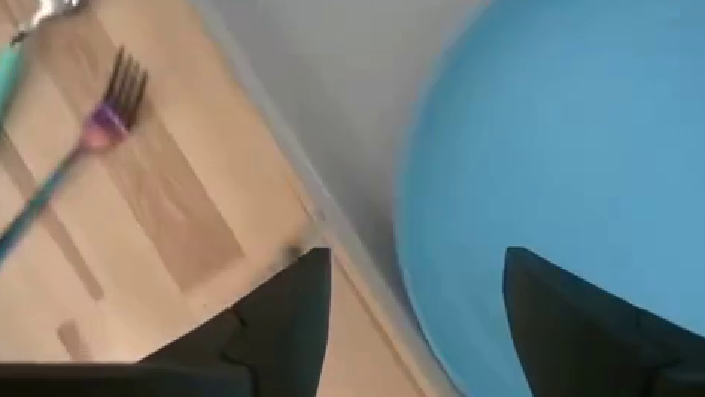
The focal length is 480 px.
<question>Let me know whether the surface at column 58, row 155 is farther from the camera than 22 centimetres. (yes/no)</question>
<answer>yes</answer>
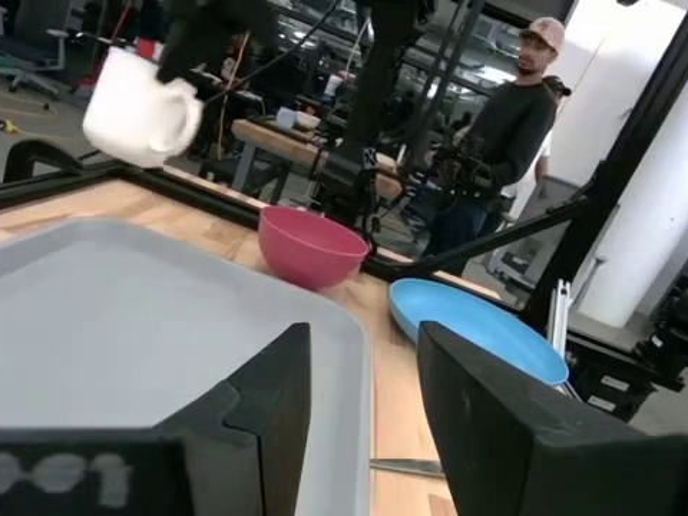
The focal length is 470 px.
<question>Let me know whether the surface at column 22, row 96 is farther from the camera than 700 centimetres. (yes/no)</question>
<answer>no</answer>
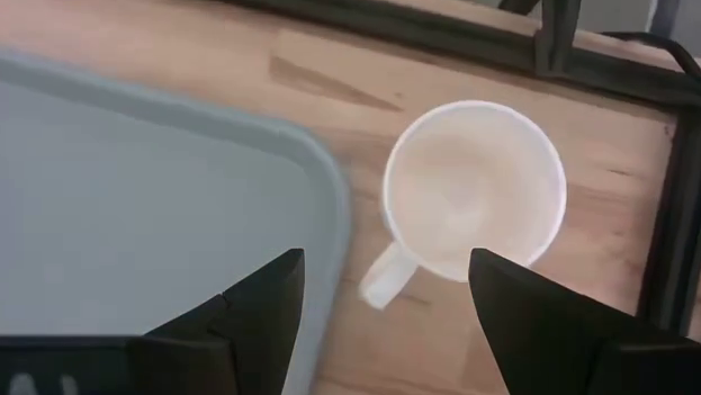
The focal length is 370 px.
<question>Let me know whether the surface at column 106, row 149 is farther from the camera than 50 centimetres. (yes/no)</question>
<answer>no</answer>
